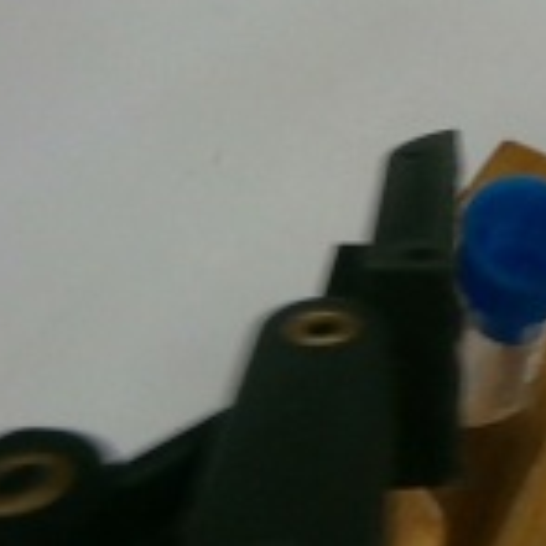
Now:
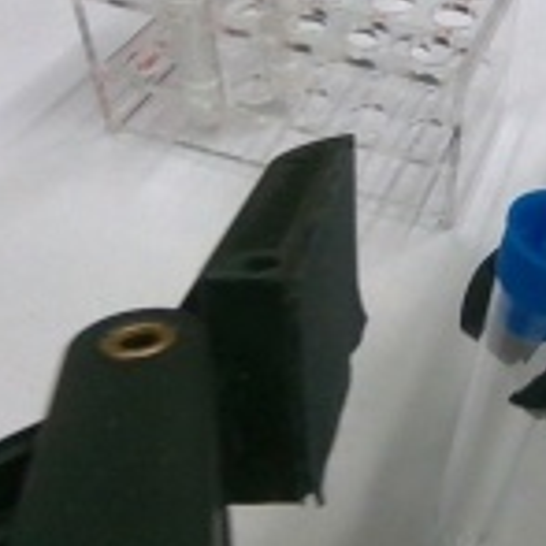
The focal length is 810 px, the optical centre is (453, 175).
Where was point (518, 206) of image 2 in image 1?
moved
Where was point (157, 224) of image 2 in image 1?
out of view
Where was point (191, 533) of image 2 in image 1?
on the gripper
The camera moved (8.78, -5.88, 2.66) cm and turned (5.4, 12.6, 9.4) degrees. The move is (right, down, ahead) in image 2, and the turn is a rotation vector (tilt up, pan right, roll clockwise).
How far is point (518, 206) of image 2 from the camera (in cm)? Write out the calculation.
In image 1: it moved, so can't triangulate
Estimated depth ~ 12.1 cm
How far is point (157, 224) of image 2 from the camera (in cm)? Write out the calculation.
In image 1: out of view, so can't triangulate
Estimated depth ~ 30.5 cm
